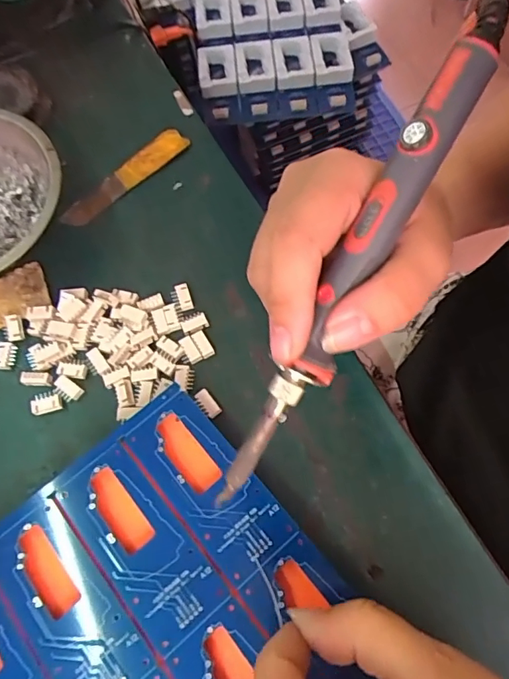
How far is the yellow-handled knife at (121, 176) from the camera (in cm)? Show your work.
Edges: (66, 224), (182, 135)
Real size across the line of sight ~ 10.0 cm
Apparent size = sqrt((182 - 66)**2 + (224 - 135)**2) = 146 px
Focal length ~ 490 px
Depth = focal length * real size / apparent size = 490 * 10.0 / 146 = 33.6 cm
